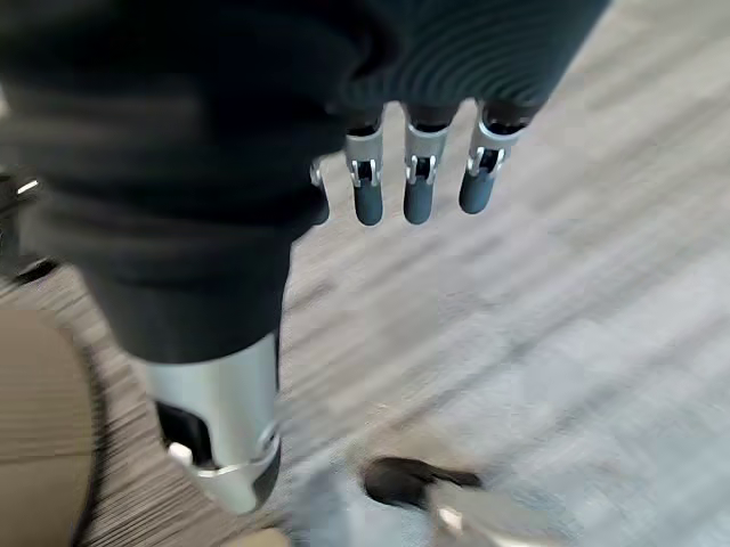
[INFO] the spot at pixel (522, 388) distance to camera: 21.7 inches
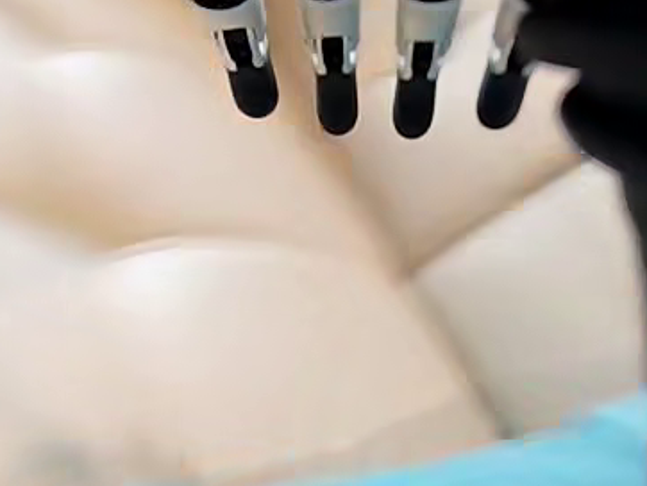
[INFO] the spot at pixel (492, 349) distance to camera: 17.9 inches
